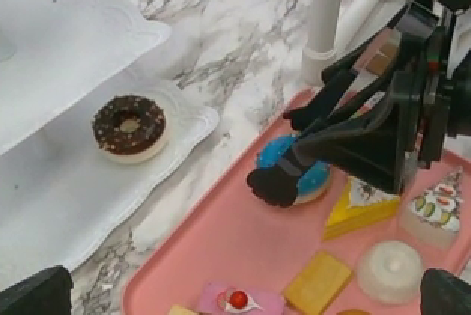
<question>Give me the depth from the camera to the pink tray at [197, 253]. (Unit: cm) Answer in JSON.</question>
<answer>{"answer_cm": 51.1}</answer>
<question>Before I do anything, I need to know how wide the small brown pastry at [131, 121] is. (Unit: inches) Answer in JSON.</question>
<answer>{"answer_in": 2.6}</answer>
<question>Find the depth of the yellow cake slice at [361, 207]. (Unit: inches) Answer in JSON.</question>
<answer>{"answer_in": 19.7}</answer>
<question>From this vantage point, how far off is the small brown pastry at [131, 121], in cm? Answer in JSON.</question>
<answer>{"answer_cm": 56.1}</answer>
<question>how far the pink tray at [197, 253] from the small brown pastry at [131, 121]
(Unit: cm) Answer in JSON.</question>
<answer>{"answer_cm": 14.9}</answer>
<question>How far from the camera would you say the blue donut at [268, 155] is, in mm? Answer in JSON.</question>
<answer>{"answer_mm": 517}</answer>
